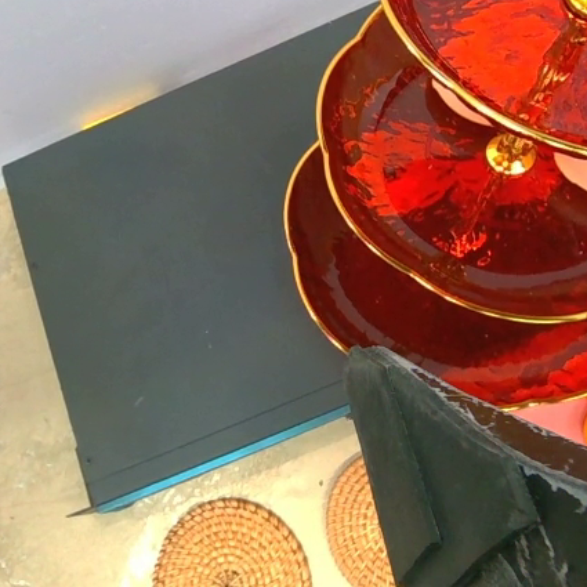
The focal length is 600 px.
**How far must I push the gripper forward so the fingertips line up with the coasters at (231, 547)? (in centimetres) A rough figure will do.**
5 cm

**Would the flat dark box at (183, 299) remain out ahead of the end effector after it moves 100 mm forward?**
Yes

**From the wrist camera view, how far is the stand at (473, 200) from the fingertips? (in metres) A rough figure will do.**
0.20 m

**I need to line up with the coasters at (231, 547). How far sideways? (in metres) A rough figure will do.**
Right 0.02 m

